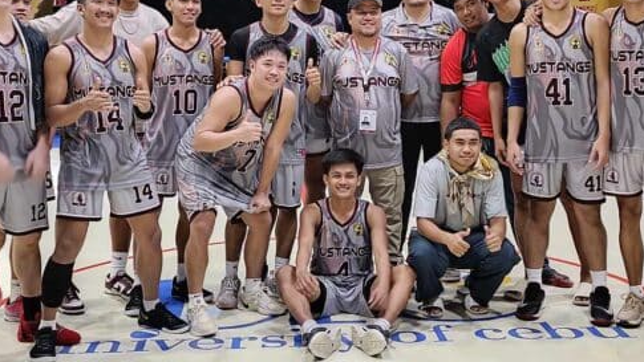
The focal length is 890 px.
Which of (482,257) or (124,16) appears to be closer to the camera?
(482,257)

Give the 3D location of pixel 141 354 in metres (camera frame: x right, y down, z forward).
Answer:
(-0.99, 0.95, 4.96)

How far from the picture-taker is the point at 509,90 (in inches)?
222

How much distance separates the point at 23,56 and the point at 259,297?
2123 mm

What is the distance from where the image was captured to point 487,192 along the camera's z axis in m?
5.43

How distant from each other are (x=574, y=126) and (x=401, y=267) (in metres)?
1.35

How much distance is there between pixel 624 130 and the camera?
5.18m

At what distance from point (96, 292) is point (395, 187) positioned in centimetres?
221

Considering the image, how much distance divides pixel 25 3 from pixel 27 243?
226cm

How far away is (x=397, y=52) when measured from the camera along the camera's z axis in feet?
19.4

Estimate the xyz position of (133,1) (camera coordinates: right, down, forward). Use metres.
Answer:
(-1.29, -1.22, 6.01)

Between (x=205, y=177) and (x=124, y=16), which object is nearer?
(x=205, y=177)

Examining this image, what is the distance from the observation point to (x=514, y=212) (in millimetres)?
6040

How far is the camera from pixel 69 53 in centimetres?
493

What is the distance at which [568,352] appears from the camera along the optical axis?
488 cm

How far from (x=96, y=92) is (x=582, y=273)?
3322 mm

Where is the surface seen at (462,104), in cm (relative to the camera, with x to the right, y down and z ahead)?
(101, -55, 631)

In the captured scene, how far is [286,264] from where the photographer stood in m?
5.76

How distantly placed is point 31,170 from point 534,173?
294 centimetres

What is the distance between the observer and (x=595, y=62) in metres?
5.27

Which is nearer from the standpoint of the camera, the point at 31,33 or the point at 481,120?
the point at 31,33
